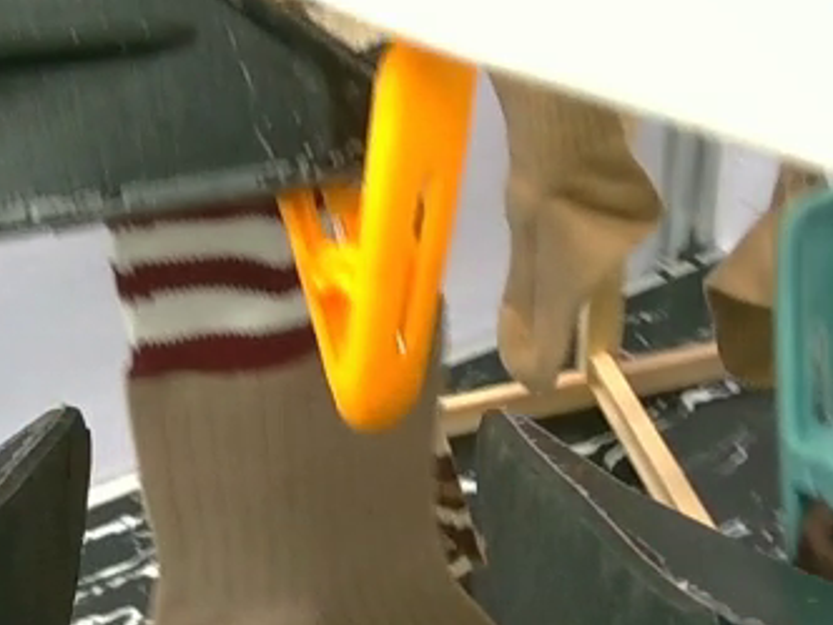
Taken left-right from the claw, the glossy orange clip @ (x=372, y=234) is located 0.013m to the right.
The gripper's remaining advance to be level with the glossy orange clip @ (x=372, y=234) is 0.010m.
